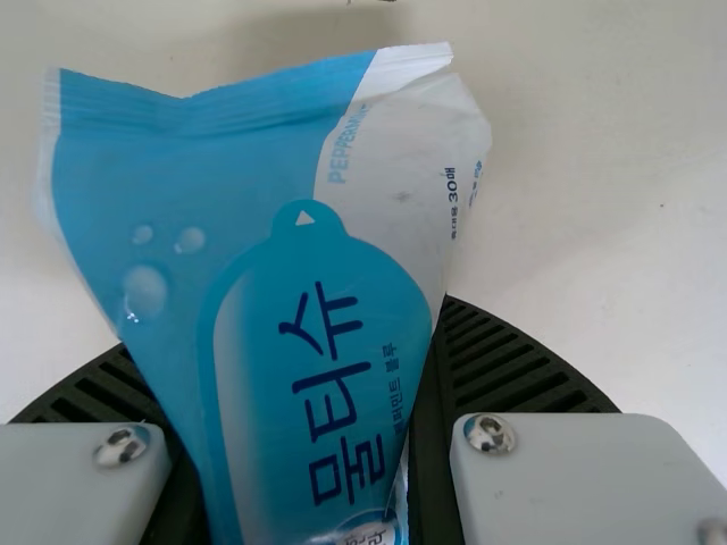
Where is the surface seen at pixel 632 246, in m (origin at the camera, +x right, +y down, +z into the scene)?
(0.082, -0.006, 0.135)

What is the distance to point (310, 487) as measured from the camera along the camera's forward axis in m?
0.076

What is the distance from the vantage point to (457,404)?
8.1cm

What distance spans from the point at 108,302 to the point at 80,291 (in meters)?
0.080

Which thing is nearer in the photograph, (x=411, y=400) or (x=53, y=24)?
(x=411, y=400)

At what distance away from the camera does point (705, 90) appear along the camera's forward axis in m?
0.123

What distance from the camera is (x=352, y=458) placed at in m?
0.078

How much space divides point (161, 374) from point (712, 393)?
17.0 cm

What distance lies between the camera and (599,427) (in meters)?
0.067

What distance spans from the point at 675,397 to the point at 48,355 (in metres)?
0.209

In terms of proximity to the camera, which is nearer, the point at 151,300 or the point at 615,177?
the point at 151,300

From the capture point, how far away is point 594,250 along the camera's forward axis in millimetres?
135

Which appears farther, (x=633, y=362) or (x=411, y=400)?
(x=633, y=362)

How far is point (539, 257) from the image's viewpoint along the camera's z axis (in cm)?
13.5

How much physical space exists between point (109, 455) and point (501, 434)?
0.190 feet

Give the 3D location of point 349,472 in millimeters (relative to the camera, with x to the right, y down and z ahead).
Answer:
(-3, 37, 78)

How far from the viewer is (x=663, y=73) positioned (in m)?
0.122

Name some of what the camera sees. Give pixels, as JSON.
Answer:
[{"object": "wet wipes pack", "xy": [256, 283]}]
